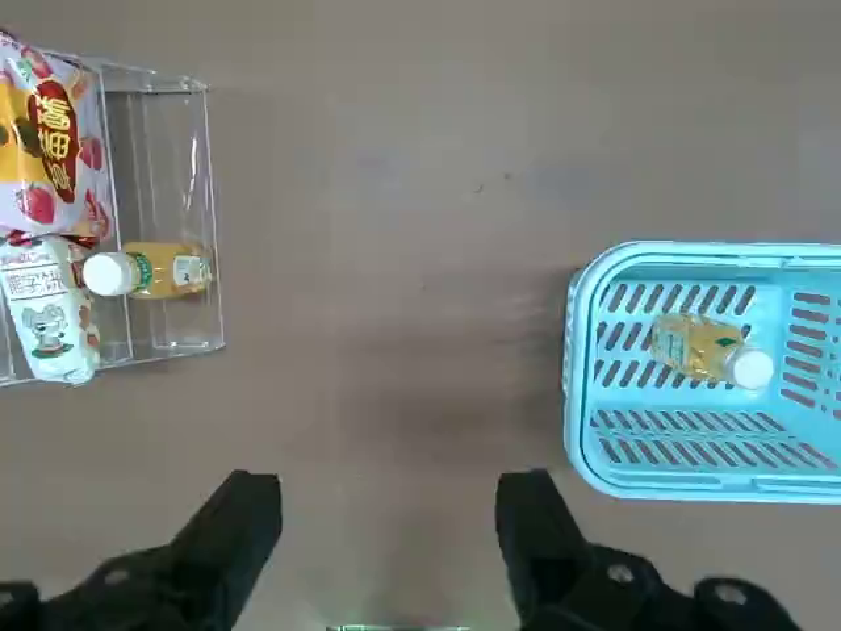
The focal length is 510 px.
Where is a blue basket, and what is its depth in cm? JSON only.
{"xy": [652, 433], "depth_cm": 55.7}
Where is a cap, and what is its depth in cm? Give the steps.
Position in the image: (749, 364)
Edge pixels: (728, 361), (772, 376)
Size in the image = sqrt((772 - 728)^2 + (376 - 361)^2) = 46 px
Real size ≈ 4.3 cm
Distance from the camera = focal length * real size / size in the image = 510 * 4.3 / 46 = 47.7 cm
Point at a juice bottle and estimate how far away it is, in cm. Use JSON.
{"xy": [150, 270], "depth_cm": 50.6}
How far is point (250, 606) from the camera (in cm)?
70.3
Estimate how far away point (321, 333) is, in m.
0.633
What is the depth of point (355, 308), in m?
0.626
